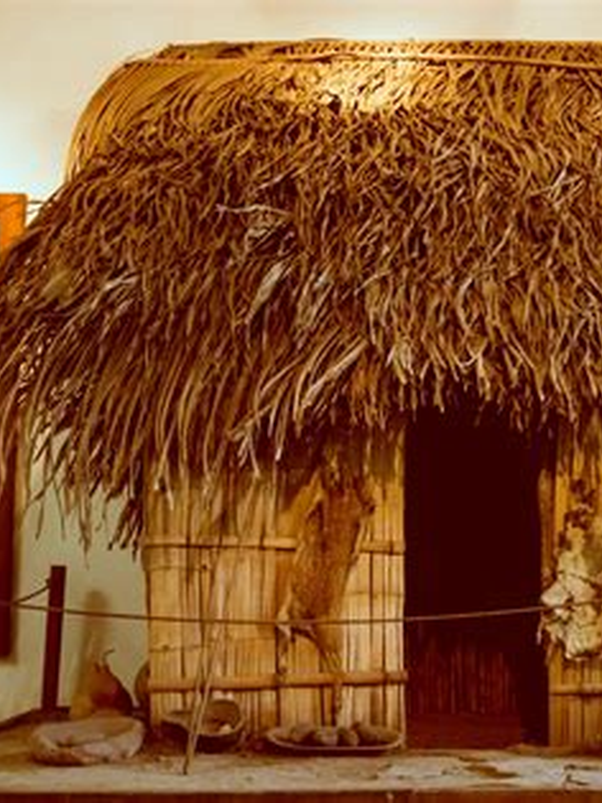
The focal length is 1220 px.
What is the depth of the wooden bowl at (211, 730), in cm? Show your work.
Edge pixels: (162, 734), (243, 711)
True span: about 31.6 cm
Span in pixels = sqrt((243 - 162)^2 + (734 - 711)^2) = 84 px
Depth = focal length * true span / span in pixels = 1220 * 31.6 / 84 = 459.0 cm
